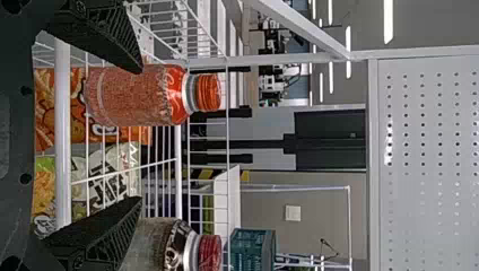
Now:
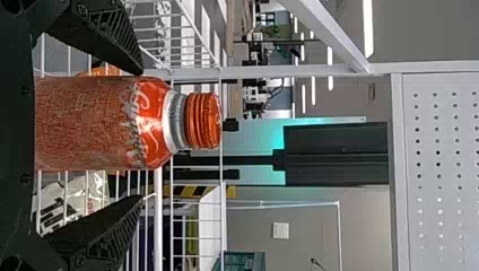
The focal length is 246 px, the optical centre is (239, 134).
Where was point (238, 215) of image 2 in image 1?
[252, 197]
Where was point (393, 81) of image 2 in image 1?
[370, 66]
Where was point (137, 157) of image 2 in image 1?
[166, 115]
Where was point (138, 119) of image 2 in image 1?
[167, 90]
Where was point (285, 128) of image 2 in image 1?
[295, 114]
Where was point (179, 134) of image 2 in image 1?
[192, 101]
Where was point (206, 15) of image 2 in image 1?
[222, 4]
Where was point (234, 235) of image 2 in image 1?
[248, 216]
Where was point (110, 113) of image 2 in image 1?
[150, 86]
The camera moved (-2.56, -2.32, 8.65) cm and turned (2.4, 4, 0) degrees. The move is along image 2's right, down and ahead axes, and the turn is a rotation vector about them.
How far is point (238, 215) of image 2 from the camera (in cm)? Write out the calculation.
In image 1: (252, 197)
Lens distortion: small
With the camera's turn undone = (252, 197) rotated by (-2.4, -4, 0) degrees = (235, 208)
Shift in y = 208 − 215 = -7 px, too small to triangulate
Estimated depth ≈ 199.9 cm
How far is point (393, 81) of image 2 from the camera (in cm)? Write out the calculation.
In image 1: (370, 66)
Lens distortion: small
With the camera's turn undone = (370, 66) rotated by (-2.4, -4, 0) degrees = (348, 79)
Shift in x = 348 − 393 = -45 px
Pixels from centre = 348 − 239 = 109 px
Depth = (focal length × move right − pixels from centre × move ahead) ÷ shift = (246 × (-2.56) − 109 × 8.65) ÷ (-45) = (-629.76 − 942.85) ÷ (-45) = -1572.61 ÷ (-45) = 34.9 cm
